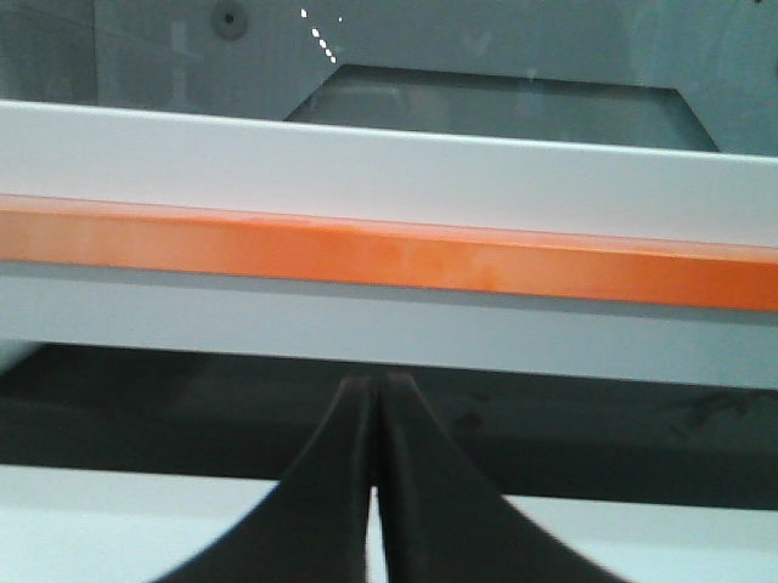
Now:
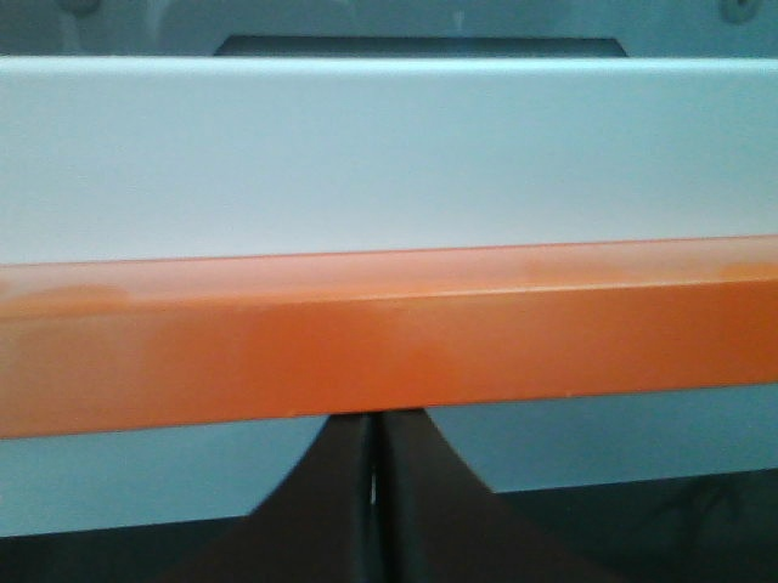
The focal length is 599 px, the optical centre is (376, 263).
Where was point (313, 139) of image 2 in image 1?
[452, 157]
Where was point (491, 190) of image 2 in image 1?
[541, 192]
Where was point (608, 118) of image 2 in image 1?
[606, 160]
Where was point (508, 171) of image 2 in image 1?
[551, 184]
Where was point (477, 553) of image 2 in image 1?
on the gripper
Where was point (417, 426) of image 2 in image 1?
on the gripper
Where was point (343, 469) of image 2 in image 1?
on the gripper
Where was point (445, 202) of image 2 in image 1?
[516, 196]
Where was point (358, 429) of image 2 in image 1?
on the gripper
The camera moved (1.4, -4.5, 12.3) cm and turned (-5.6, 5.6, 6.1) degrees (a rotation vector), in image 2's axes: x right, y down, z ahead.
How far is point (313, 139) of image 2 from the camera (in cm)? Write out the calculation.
Same point in image 1: (452, 157)
Lens distortion: small
Without the rotation = (452, 157) rotated by (5.6, -5.6, -6.1) degrees = (379, 92)
Parallax in x = 379 - 313 = 66 px
Pixels from centre = 379 - 376 = 3 px
Depth = (focal length * move right - pixels from centre * move ahead) / parallax = (599 * 1.4 - 3 * 12.3) / 66 = (838.6 - 36.9) / 66 = 801.7 / 66 = 12.1 cm
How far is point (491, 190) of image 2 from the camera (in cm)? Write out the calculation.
Same point in image 1: (541, 192)
Lens distortion: small
Without the rotation = (541, 192) rotated by (5.6, -5.6, -6.1) degrees = (470, 120)
Parallax in y = 120 - 190 = -70 px
Pixels from centre = 120 - 263 = -143 px
Depth = (focal length * move down - pixels from centre * move ahead) / parallax = (599 * (-4.5) - (-143) * 12.3) / (-70) = (-2695.5 - (-1758.9)) / (-70) = -936.6 / (-70) = 13.4 cm
